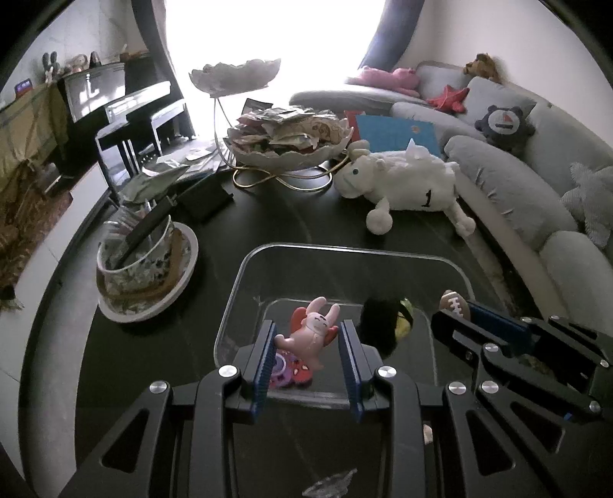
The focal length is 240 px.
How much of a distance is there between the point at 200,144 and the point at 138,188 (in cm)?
39.9

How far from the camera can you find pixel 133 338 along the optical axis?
26.6cm

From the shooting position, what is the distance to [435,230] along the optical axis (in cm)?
40.6

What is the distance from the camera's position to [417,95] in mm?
1566

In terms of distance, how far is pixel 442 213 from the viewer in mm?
442

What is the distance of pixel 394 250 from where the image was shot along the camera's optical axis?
37.1 centimetres

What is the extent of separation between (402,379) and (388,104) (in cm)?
190.6

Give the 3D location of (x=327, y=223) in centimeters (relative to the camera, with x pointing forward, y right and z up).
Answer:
(41.6, 3.7, 7.7)

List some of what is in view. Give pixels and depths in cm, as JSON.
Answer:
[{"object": "dark bench", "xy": [291, 207], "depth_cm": 44.8}, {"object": "pink rabbit", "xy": [312, 331], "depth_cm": 11.4}]

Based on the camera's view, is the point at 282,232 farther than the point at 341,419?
Yes

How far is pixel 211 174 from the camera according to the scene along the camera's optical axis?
0.481 m

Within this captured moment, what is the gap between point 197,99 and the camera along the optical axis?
1.847 m

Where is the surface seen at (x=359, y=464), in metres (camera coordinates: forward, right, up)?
(0.177, 0.054, -0.206)

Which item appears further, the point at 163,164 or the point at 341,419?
the point at 163,164

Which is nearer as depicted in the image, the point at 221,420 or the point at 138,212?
the point at 221,420

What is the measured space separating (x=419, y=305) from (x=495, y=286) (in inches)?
32.69

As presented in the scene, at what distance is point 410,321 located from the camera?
0.231m

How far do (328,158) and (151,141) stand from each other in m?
1.769
